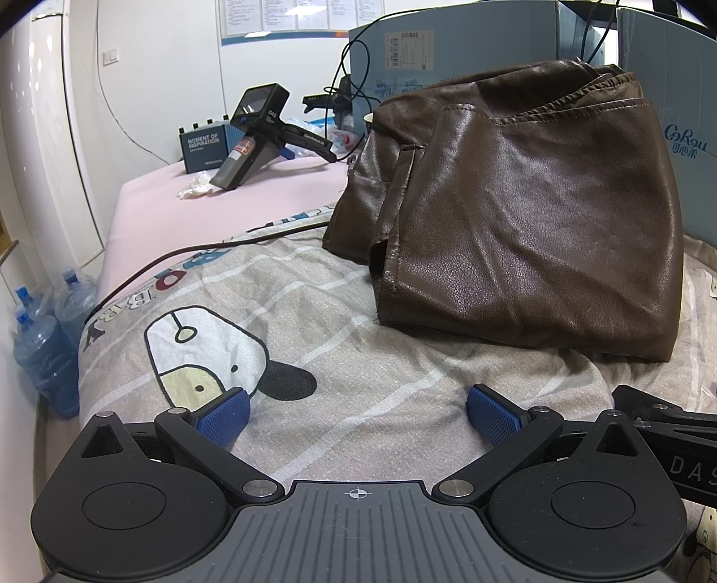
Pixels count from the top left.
the dark box at column 204, row 146 z distance from camera = 57.3 centimeters
depth reading for the folded brown leather jacket at column 529, row 233 = 15.0 centimeters
distance from camera to the grey cartoon-print sheet at column 341, row 359 = 16.3 centimeters
the pink sheet at column 215, row 215 camera range = 36.6 centimeters
line length the folded brown leather jacket at column 529, row 233 to the spot at pixel column 507, row 460 = 12.1 centimeters
the spot at pixel column 430, row 406 observed depth = 14.0 centimeters
depth of the spot at pixel column 366, row 183 = 23.5 centimeters
